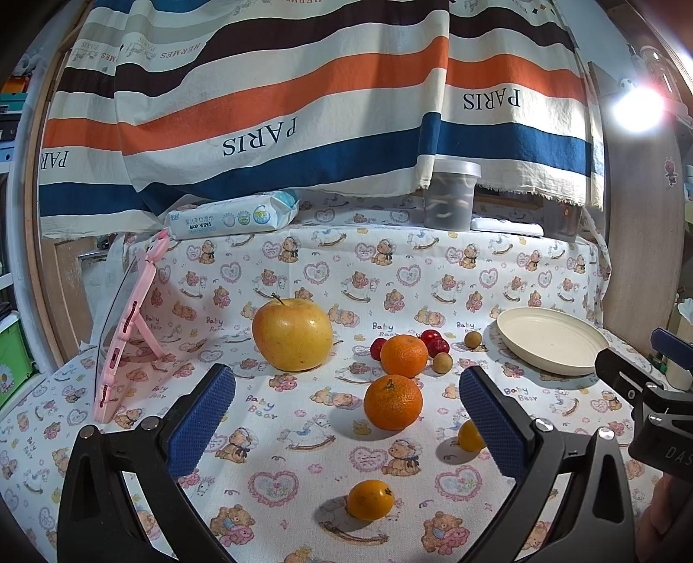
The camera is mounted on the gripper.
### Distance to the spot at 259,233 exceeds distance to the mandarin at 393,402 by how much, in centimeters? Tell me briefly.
17.1 cm behind.

